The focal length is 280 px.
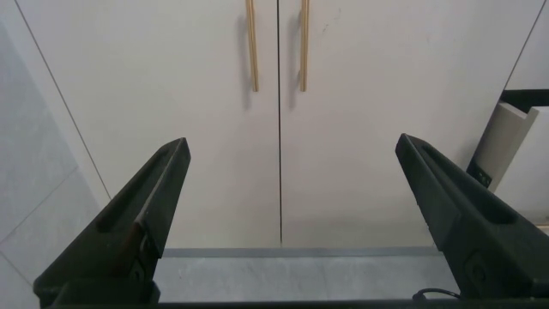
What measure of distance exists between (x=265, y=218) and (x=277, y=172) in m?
0.152

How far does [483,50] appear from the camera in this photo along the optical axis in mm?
476

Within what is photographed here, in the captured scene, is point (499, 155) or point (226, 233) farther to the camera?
point (226, 233)

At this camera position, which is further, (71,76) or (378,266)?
(378,266)

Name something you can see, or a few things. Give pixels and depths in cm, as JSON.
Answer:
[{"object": "double cabinet doors", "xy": [360, 129], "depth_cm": 56.5}]

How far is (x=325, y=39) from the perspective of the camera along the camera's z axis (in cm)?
46.8

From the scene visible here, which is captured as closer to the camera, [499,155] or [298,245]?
[499,155]

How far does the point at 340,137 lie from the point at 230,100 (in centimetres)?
23.4

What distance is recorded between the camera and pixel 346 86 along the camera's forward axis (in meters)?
0.515

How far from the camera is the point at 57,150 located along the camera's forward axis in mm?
561

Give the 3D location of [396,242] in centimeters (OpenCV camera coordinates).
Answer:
(33.3, 23.4, 77.0)

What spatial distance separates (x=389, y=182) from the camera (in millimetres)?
645

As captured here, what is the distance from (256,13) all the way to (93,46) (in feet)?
0.948

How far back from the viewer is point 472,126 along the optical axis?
0.560 metres

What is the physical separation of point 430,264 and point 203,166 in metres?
0.712

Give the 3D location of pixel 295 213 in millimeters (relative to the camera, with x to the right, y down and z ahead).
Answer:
(49, 139, 704)

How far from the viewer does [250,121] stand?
0.556m

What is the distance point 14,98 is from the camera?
0.474m
